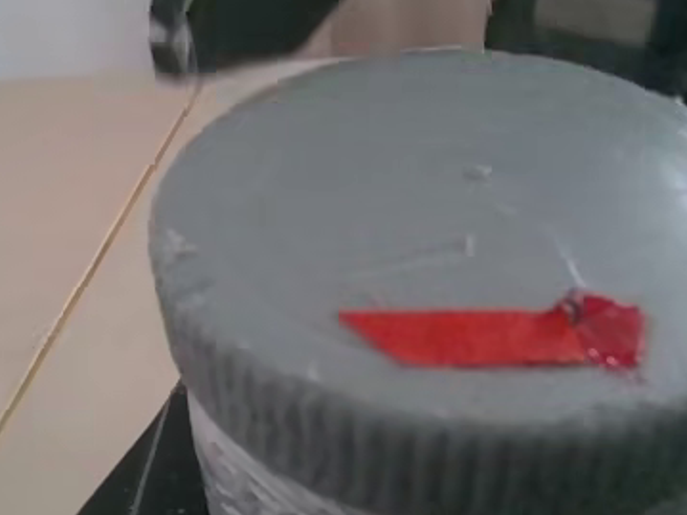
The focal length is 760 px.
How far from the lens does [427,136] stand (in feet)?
0.205

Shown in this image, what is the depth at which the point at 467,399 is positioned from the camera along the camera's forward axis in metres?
0.050

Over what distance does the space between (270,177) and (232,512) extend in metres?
0.027

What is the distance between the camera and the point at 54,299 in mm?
410

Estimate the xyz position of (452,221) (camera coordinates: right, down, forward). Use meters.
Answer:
(0.008, -0.003, 0.057)

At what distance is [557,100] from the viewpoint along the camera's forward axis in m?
0.066

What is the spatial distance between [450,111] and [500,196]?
11mm

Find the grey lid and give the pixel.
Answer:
[477,270]

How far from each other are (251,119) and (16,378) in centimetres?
33.4

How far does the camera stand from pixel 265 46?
90 mm

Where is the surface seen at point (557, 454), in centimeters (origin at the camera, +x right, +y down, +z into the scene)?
(1.4, 1.3, 5.0)

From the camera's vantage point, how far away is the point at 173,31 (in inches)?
2.84

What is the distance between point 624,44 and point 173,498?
84mm

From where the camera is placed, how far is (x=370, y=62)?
0.244 ft

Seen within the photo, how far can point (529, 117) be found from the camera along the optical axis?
0.210 ft
